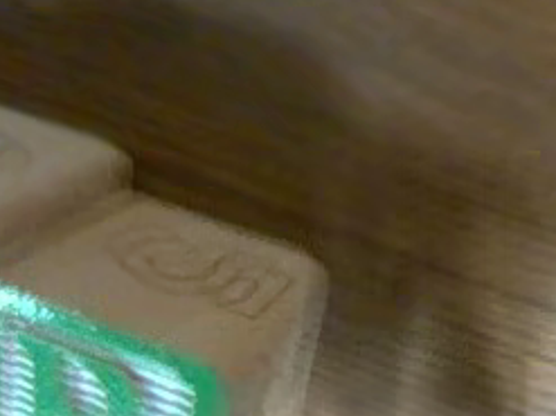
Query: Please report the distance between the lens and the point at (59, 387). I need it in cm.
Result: 8.1 cm
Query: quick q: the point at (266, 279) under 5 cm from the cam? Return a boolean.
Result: False
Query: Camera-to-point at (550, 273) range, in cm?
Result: 8.7 cm
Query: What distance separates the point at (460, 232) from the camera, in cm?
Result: 9.0 cm
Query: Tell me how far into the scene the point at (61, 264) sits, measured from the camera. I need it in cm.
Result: 8.6 cm
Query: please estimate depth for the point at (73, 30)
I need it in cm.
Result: 10.3 cm
